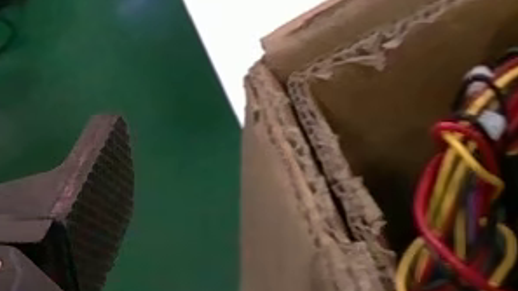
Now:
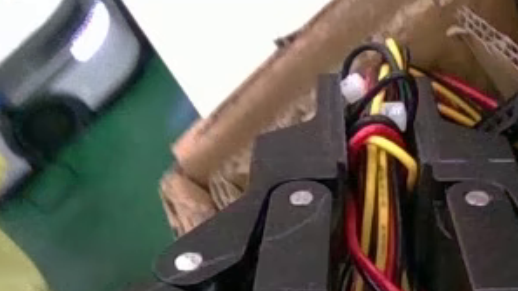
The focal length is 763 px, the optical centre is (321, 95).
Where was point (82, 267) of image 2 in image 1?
[2, 126]
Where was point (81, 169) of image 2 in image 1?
[21, 28]
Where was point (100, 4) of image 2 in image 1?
out of view
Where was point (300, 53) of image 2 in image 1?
out of view
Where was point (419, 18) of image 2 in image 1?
out of view
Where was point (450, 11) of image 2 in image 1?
out of view
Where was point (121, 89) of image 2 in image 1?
out of view
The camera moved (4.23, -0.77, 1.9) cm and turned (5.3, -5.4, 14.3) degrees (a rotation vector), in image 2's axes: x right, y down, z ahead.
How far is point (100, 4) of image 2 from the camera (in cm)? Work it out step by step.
Same point in image 1: out of view, so can't triangulate
Depth by eye ~ 181.6 cm
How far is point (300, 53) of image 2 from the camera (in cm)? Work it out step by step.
Same point in image 1: out of view, so can't triangulate
Depth by eye ~ 20.0 cm
